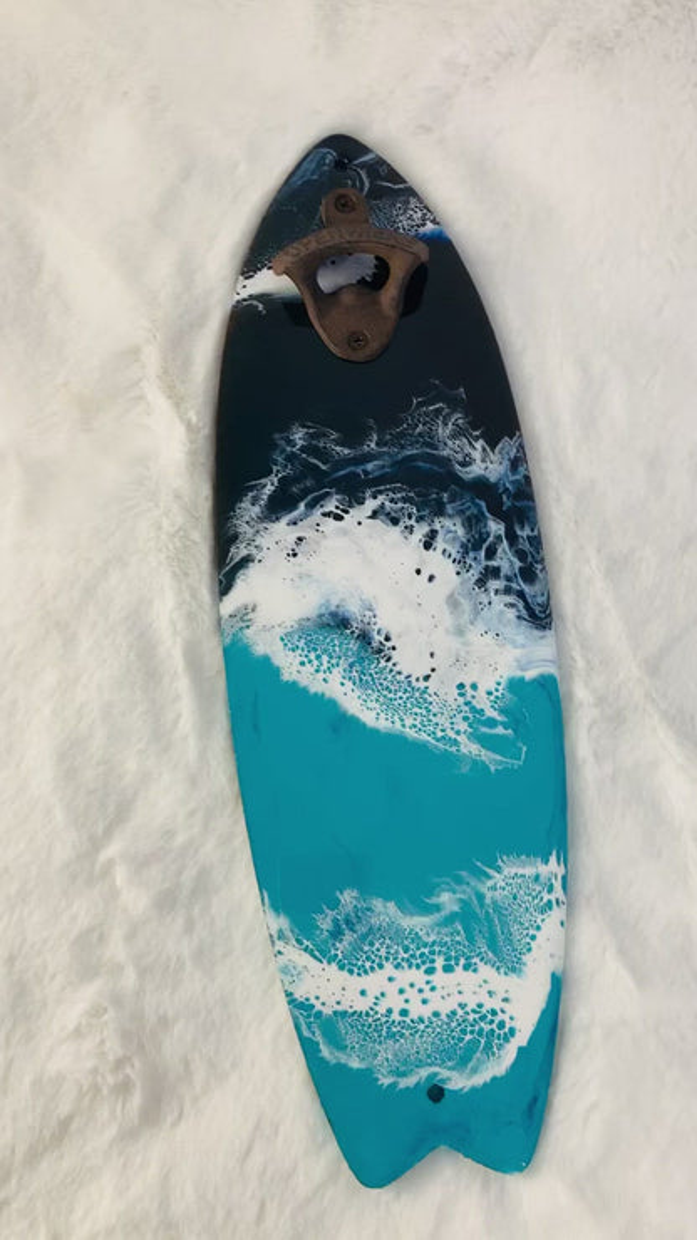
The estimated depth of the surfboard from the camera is 76 cm.
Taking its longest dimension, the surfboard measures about 45 cm.
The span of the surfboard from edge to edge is 14 cm.
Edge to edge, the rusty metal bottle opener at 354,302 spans 7 cm.
